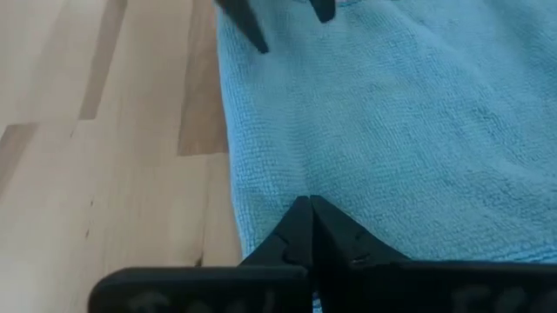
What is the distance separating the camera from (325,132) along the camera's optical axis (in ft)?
0.415

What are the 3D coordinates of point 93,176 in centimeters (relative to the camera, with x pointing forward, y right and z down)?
(12.7, -8.4, 0.9)

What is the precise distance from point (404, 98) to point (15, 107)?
19.8 centimetres

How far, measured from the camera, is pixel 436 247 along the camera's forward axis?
0.102 m

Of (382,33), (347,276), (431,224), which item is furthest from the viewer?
(382,33)

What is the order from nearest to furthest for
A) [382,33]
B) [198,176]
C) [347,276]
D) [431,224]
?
[347,276] < [431,224] < [198,176] < [382,33]

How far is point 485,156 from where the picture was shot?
0.116 metres

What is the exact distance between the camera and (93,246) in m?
0.113

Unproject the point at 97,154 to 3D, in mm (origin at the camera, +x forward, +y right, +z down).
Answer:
(133, -86, -2)

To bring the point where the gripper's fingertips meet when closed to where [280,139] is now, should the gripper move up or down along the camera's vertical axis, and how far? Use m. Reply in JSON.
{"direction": "up", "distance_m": 0.027}

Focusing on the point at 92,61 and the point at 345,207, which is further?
the point at 92,61

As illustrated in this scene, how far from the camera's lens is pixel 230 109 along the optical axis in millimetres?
129

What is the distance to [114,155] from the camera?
0.133 meters

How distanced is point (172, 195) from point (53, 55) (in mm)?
124

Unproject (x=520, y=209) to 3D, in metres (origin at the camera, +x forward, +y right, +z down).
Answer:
(0.105, 0.091, 0.020)

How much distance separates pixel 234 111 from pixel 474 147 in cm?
10.4

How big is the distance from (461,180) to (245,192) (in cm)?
8.6

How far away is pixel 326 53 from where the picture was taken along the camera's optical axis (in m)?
0.147

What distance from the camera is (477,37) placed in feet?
0.481

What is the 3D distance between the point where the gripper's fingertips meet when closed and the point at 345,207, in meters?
0.016

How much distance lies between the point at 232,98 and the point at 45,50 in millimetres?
130

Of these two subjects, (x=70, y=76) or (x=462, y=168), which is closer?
(x=462, y=168)

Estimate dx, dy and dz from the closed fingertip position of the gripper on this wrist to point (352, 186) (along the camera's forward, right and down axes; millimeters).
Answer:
(5, 19, -7)

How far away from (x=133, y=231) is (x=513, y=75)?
18.7 centimetres

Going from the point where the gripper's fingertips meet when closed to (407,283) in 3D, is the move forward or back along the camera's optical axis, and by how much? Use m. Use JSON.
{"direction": "back", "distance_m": 0.071}

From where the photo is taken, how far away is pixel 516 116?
0.124m

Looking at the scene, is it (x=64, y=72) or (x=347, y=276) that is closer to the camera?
(x=347, y=276)
